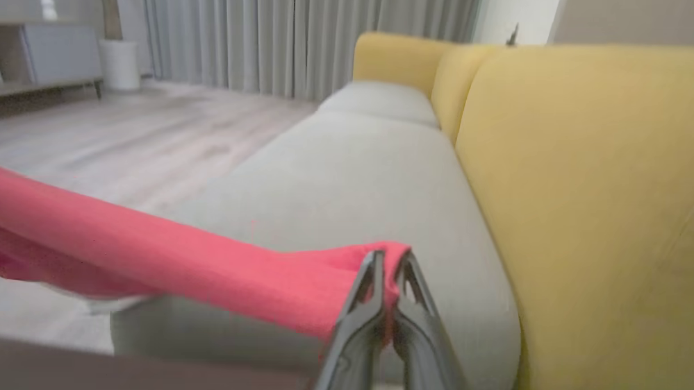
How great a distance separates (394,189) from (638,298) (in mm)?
434

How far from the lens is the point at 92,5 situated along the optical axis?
286.2 cm

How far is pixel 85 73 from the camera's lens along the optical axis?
2.47 m

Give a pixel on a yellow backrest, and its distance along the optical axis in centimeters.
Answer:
(635, 199), 31.2 centimeters

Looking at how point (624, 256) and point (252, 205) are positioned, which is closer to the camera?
point (624, 256)

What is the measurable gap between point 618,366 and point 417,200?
401mm

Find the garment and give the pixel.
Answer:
(148, 255)

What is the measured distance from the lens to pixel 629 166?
33.0cm

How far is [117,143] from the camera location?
6.011ft

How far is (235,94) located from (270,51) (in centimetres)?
52.7

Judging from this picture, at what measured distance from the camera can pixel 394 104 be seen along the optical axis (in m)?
1.67

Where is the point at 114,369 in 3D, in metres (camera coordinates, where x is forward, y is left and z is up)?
(0.277, 0.187, -0.140)

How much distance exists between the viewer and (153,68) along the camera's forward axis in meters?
3.58

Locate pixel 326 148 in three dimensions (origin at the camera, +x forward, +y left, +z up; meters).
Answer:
(0.861, 0.049, 0.111)

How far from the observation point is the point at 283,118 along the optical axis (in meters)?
2.69

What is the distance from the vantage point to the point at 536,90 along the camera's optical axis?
2.085 ft

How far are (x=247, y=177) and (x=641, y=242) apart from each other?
1.993 feet

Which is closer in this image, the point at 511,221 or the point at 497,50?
the point at 511,221

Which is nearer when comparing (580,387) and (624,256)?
(624,256)
